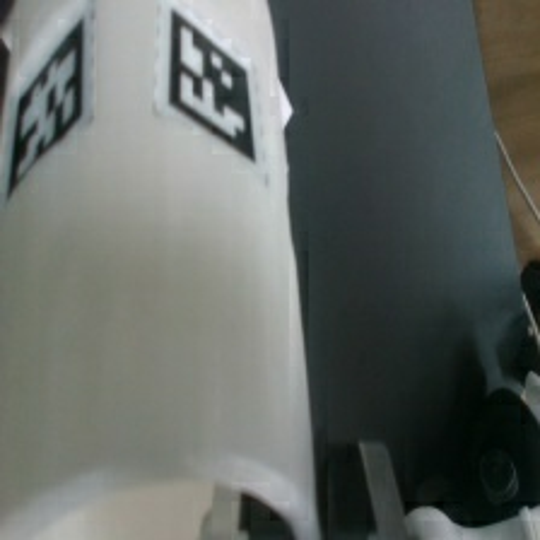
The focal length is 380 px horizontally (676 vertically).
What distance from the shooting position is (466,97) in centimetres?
35.7

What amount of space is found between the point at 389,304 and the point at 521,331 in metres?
0.241

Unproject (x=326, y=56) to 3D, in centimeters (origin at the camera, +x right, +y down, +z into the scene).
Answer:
(4.0, -9.0, 29.3)

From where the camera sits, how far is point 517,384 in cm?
53.1

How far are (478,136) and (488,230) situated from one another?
0.078 meters

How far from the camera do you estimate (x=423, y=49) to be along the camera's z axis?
0.323 m

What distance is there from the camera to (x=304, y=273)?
1.133 ft

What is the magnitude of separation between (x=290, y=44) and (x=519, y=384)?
0.453 m

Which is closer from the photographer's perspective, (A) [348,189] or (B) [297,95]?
(B) [297,95]

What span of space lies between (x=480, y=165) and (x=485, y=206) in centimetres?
3.4

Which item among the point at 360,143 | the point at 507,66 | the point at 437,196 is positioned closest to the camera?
the point at 360,143

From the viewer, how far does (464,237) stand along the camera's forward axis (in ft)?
1.352

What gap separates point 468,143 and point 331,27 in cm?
17.5

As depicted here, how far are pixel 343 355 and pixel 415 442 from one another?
16.3 centimetres

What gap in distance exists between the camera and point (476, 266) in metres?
0.434

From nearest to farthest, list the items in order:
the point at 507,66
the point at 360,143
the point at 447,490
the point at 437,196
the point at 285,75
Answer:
the point at 285,75 < the point at 360,143 < the point at 437,196 < the point at 447,490 < the point at 507,66

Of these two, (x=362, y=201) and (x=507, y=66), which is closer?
(x=362, y=201)

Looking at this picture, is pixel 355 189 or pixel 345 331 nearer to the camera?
pixel 355 189

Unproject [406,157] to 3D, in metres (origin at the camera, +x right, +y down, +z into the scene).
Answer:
(0.121, -0.056, 0.350)

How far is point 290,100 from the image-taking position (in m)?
0.292

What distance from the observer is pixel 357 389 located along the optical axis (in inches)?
16.49

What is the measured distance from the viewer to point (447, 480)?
1.757 feet

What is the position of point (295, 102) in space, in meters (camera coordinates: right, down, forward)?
(0.017, -0.071, 0.294)
